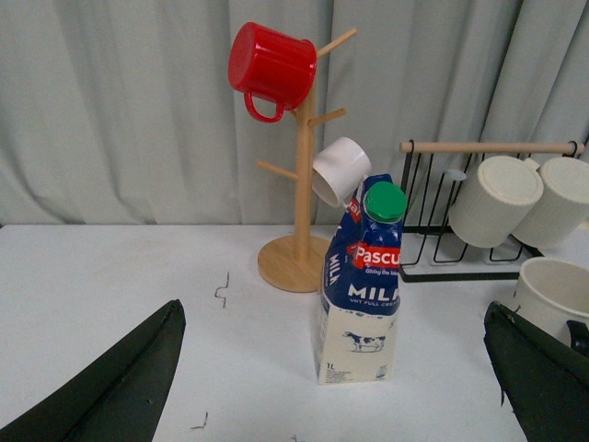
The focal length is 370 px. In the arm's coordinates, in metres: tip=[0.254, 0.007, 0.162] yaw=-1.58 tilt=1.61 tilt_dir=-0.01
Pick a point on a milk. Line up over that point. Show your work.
Milk: at (361, 288)
Where the gripper would land: below the picture
Gap right in the picture ≈ 0.048 m
Gap up in the picture ≈ 0.152 m
Picture right, in the arm's axes = (cos(yaw), sin(yaw)) = (cos(-1.58), sin(-1.58)) = (-0.009, -1.000)
Picture up, in the arm's axes = (-sin(yaw), cos(yaw)) = (1.000, -0.009)
Move = gap right × picture right + gap up × picture up = 0.048 × (-0.009, -1.000) + 0.152 × (1.000, -0.009) = (0.152, -0.049) m
New position = tip + move = (0.254, 0.007) + (0.152, -0.049) = (0.406, -0.042) m
Length of the move = √(0.152² + (-0.049)²) = 0.160 m
Lined up before the move (within 0.02 m)? 0.160 ≥ 0.02, so no
